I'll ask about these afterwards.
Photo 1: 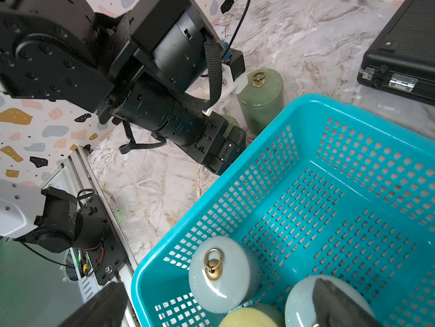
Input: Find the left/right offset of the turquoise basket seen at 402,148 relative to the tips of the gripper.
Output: 7.7 inches to the right
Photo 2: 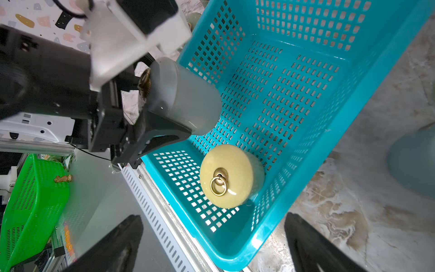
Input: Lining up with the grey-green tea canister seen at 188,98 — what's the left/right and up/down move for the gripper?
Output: 1.2 inches to the left / 1.8 inches up
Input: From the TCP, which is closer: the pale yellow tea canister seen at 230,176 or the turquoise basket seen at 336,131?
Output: the pale yellow tea canister
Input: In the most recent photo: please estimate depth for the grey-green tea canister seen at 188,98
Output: 6.6 inches
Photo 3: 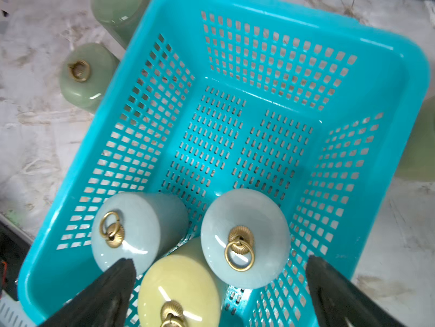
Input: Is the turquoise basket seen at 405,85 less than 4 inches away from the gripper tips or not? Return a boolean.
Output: false
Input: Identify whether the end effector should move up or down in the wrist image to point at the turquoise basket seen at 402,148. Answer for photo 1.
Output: up
